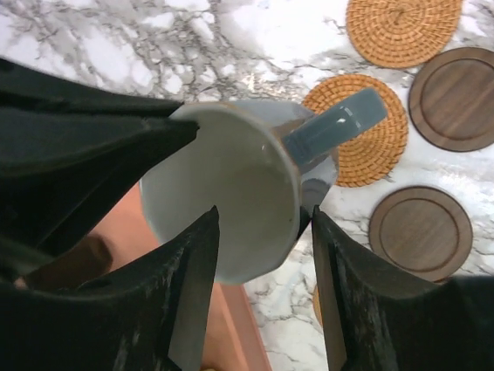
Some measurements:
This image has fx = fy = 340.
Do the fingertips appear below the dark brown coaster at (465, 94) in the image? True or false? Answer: true
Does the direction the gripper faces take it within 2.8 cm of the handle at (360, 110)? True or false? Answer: false
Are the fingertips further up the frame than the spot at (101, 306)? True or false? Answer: true
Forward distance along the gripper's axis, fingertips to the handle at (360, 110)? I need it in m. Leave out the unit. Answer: 0.022
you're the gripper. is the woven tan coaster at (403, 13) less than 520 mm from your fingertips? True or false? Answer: true
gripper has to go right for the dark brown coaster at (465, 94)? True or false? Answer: true
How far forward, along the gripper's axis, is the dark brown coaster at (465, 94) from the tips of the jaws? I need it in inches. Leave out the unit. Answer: 6.3
